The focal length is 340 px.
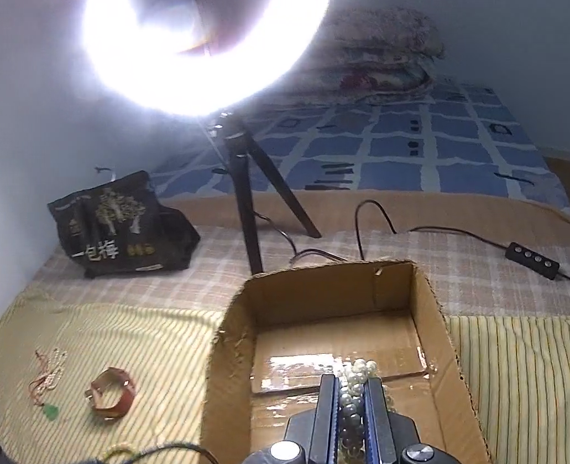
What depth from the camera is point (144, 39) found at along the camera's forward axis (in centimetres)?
30.8

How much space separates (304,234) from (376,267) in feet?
0.61

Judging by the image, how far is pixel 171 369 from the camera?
0.33 meters

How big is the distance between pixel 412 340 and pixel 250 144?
0.27 meters

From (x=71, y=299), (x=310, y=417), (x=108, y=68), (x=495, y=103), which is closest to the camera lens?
(x=310, y=417)

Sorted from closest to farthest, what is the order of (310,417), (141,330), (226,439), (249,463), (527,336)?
1. (249,463)
2. (310,417)
3. (226,439)
4. (527,336)
5. (141,330)

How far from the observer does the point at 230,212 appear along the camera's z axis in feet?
1.86

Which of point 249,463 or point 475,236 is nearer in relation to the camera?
point 249,463

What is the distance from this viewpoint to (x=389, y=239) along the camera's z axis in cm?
42.0

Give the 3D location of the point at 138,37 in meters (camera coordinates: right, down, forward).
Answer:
(-0.168, -0.219, 0.308)

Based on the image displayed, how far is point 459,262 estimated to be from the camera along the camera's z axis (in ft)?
1.18

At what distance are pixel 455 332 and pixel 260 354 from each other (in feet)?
0.62

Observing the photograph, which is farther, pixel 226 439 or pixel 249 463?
pixel 226 439

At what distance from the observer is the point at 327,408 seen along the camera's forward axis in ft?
0.30

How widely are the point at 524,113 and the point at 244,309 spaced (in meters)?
1.58

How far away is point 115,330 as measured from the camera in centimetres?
38.9

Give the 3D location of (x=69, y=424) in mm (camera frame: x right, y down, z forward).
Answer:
(-264, 200, 291)

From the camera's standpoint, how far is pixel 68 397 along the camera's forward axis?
0.32 metres

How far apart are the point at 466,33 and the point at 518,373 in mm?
1458

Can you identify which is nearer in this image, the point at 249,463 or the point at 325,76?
the point at 249,463

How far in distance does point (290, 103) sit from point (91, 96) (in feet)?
2.09

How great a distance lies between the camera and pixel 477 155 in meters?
0.63

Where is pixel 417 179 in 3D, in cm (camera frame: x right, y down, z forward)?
(22.9, -9.9, 56.8)
